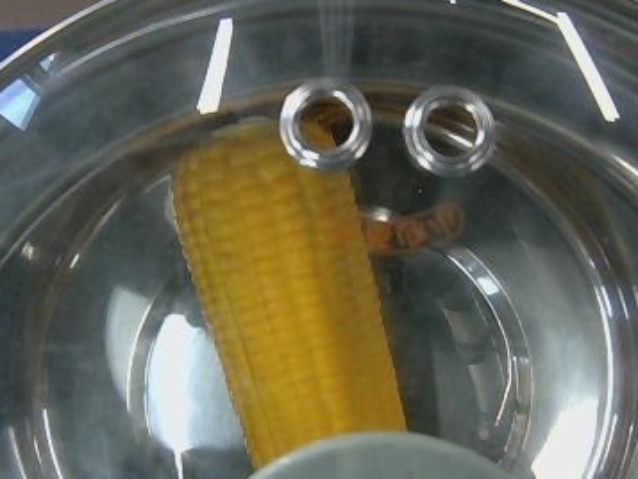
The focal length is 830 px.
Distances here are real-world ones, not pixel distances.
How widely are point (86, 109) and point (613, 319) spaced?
0.549 feet

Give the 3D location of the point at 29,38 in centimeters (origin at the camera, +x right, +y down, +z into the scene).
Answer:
(-10.1, -7.0, 29.3)

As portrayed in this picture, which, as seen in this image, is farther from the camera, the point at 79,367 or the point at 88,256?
the point at 79,367

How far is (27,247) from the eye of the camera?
0.196 m

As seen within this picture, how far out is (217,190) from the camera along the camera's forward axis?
209 mm

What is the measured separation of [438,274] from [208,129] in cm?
10.9

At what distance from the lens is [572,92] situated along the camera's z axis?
187 millimetres

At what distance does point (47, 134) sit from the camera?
175mm

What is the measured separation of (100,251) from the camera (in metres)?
0.237

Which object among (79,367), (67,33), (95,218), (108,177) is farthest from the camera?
(79,367)

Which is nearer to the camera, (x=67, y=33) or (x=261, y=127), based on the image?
(x=67, y=33)

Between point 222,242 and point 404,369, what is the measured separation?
98mm

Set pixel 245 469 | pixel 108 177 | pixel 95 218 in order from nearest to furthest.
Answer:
pixel 108 177
pixel 95 218
pixel 245 469

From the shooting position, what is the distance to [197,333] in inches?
10.66

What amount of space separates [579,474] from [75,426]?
0.161 metres

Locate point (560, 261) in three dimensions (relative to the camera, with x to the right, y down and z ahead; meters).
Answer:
(0.075, 0.007, 0.257)

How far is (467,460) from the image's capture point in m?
0.145

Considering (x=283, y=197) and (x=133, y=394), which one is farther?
(x=133, y=394)

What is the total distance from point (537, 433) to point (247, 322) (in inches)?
4.57

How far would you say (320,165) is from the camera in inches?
8.01

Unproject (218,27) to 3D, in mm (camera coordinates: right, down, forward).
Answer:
(-21, -44, 175)

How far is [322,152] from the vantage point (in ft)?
0.659

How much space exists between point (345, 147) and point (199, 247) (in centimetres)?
4.8
